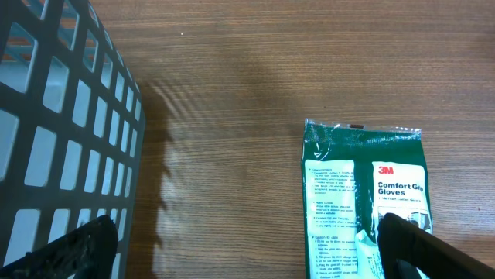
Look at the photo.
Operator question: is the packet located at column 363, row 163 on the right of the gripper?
yes
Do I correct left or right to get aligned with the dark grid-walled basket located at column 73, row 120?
left
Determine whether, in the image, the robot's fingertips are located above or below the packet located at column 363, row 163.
below
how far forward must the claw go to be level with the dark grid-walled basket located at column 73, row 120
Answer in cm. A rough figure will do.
6 cm
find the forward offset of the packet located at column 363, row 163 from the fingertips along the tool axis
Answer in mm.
161 mm
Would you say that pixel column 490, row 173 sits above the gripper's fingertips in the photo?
yes
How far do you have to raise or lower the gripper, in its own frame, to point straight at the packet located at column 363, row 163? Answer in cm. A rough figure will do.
down by 7 cm
